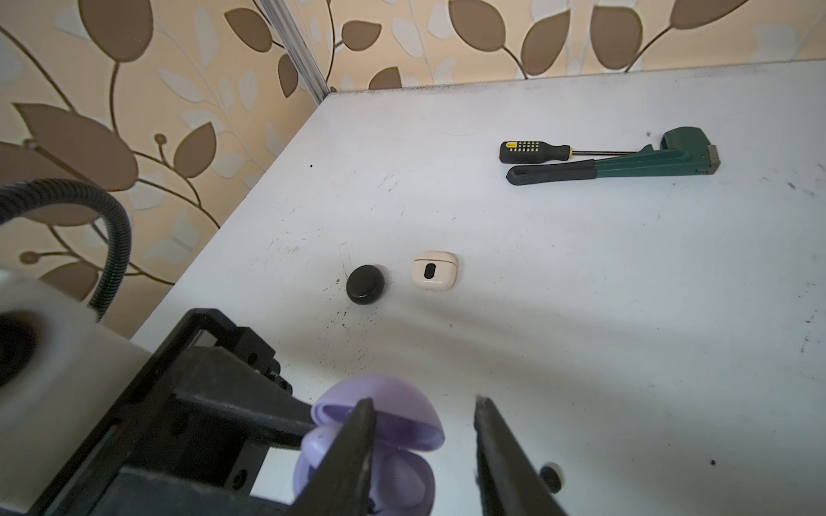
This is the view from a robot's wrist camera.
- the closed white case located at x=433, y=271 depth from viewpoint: 335 millimetres
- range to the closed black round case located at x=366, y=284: 357 millimetres
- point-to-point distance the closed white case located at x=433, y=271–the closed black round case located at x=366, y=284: 87 millimetres
